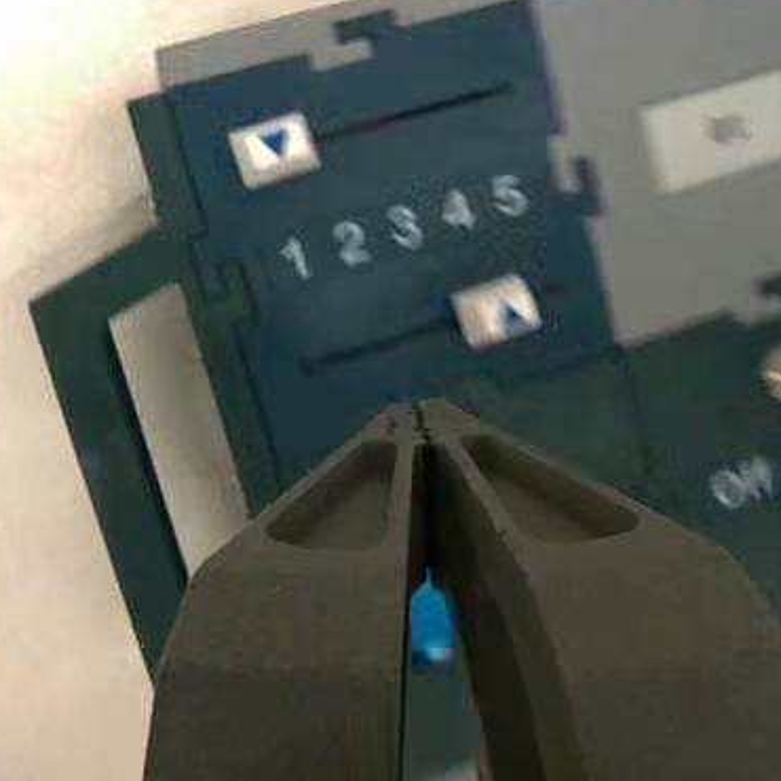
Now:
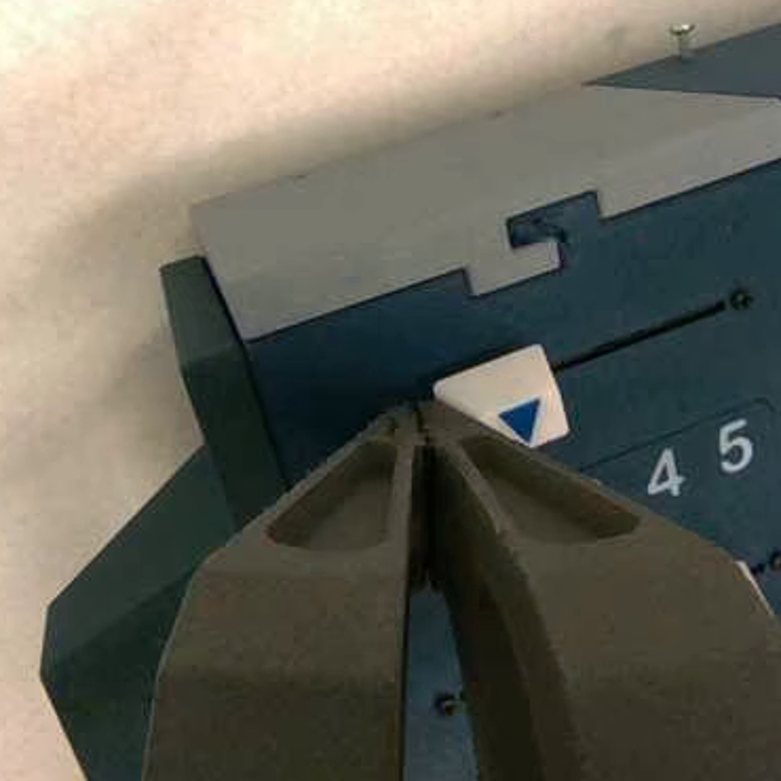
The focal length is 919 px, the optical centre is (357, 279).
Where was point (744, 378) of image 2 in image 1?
[509, 145]
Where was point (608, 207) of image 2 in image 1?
[402, 20]
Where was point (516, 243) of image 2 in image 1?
[341, 40]
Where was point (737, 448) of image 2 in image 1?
[509, 196]
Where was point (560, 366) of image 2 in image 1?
[376, 123]
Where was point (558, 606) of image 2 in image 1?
on the gripper
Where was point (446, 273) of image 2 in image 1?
[295, 56]
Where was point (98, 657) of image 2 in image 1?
[66, 297]
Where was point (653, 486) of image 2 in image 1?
[446, 215]
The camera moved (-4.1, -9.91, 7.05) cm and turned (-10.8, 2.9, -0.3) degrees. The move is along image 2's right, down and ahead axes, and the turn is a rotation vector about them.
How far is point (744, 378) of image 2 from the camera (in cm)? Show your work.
Same point in image 1: (509, 145)
Lens distortion: small
Without the rotation = (509, 145) rotated by (10.8, -2.9, 0.3) degrees = (469, -37)
Shift in y = -37 − 378 = -415 px
Pixels from centre = -37 − 279 = -316 px
Depth = (focal length × move down − pixels from centre × move ahead) / shift = (919 × (-9.91) − (-316) × 7.05) / (-415) = (-9107.29 − (-2227.8)) / (-415) = -6879.49 / (-415) = 16.6 cm
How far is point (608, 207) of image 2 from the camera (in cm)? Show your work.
Same point in image 1: (402, 20)
Lens distortion: small
Without the rotation = (402, 20) rotated by (10.8, -2.9, 0.3) degrees = (359, -179)
Shift in y = -179 − 207 = -386 px
Pixels from centre = -179 − 279 = -458 px
Depth = (focal length × move down − pixels from centre × move ahead) / shift = (919 × (-9.91) − (-458) × 7.05) / (-386) = (-9107.29 − (-3228.9)) / (-386) = -5878.39 / (-386) = 15.2 cm
